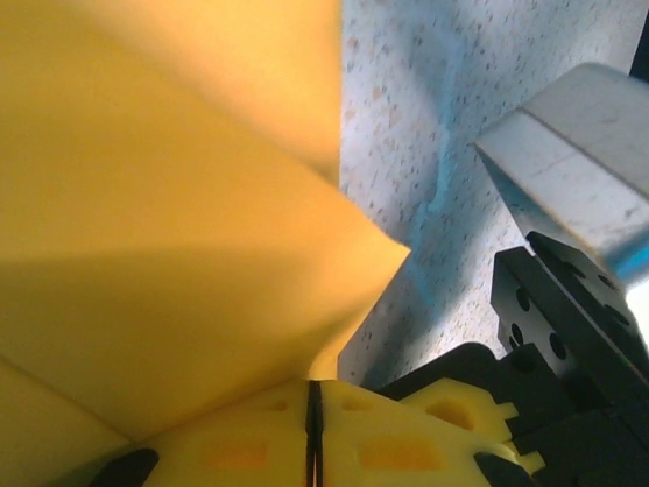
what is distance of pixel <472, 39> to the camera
118 mm

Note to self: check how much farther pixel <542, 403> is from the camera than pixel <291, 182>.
36 mm

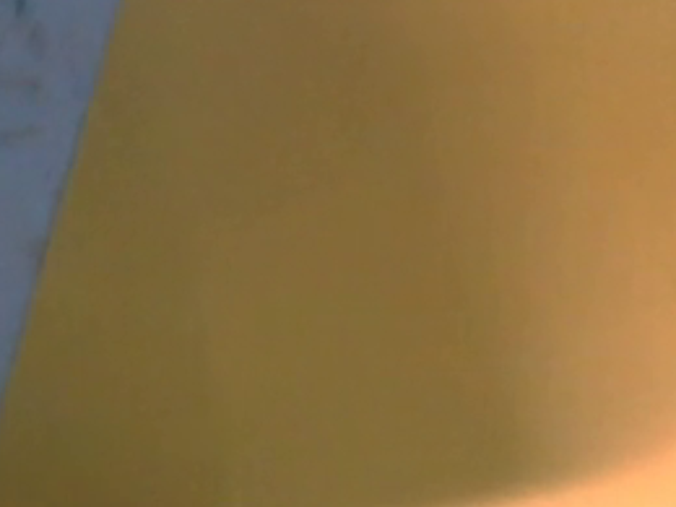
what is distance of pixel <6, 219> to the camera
85 mm

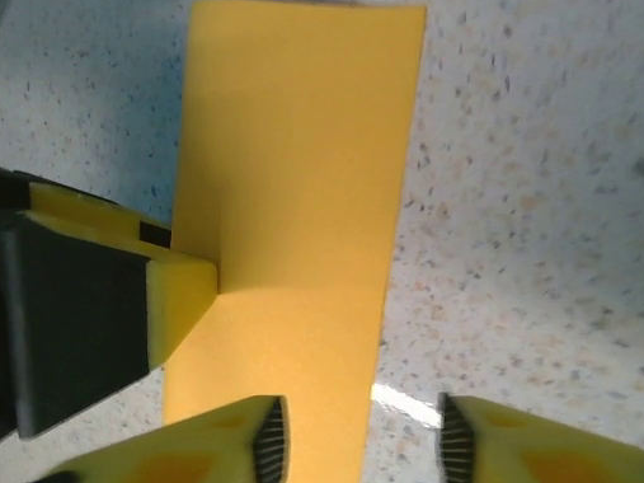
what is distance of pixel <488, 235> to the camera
133 mm

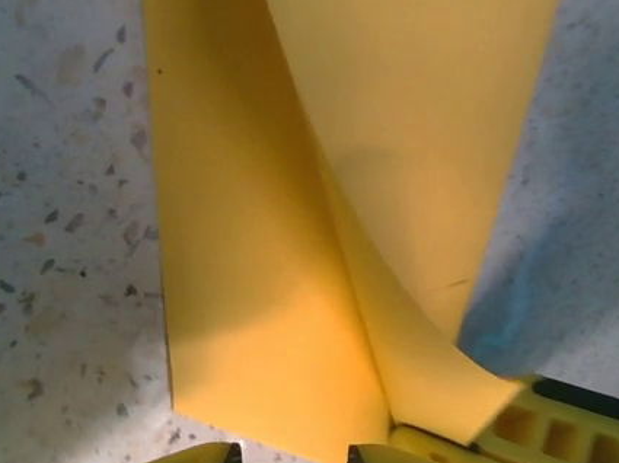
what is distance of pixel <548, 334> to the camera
234 mm

